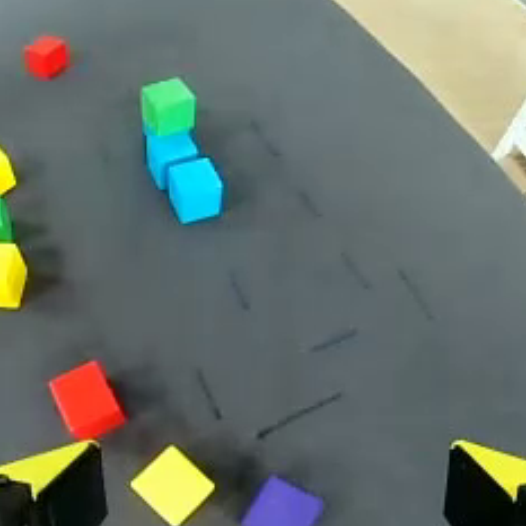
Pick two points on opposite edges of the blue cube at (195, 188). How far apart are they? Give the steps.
Actual size ~ 4.2 cm
Opposite edges: (188, 160), (202, 217)
Size in the image = sqrt((202 - 188)**2 + (217 - 160)**2) = 59 px
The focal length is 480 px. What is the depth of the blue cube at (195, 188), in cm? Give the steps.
Distance = focal length * actual size / size in the image = 480 * 4.2 / 59 = 34.2 cm
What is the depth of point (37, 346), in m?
0.263
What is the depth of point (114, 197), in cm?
33.1
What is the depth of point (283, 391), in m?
0.281
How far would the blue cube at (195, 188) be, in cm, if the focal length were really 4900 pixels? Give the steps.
Distance = focal length * actual size / size in the image = 4900 * 4.2 / 59 = 348.8 cm
